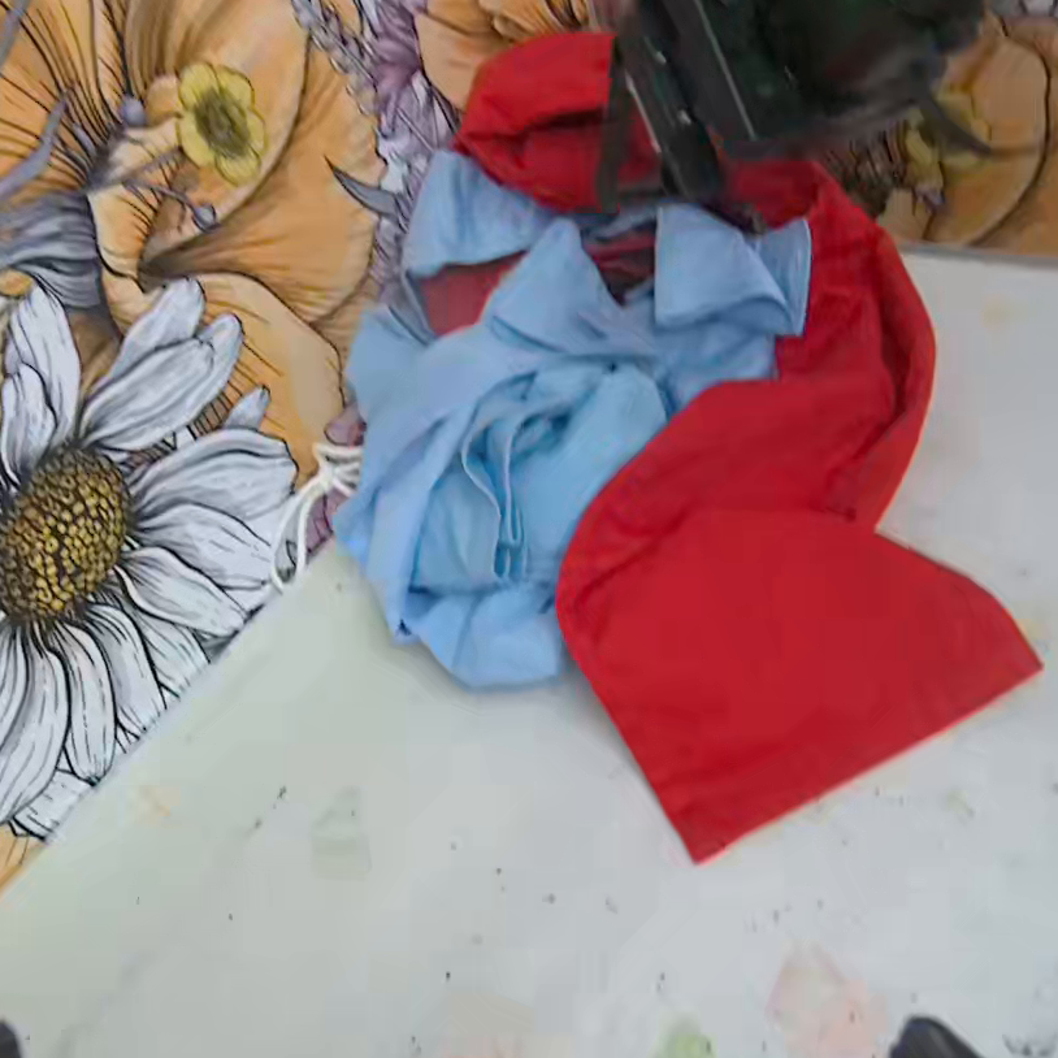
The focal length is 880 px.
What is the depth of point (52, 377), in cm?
50.8
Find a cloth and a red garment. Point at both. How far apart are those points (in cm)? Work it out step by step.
Cloth: at (514, 410), depth: about 49.1 cm
Red garment: at (774, 644), depth: about 42.6 cm
Gap in the image plane: about 17.1 cm
Depth gap = 49.1 - 42.6 = 6.5 cm
Straight-line distance = sqrt(gap in the image plane^2 + depth gap^2) = sqrt(17.1^2 + 6.5^2) = 18.3 cm
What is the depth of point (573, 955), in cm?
39.7
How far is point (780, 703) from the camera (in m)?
0.42
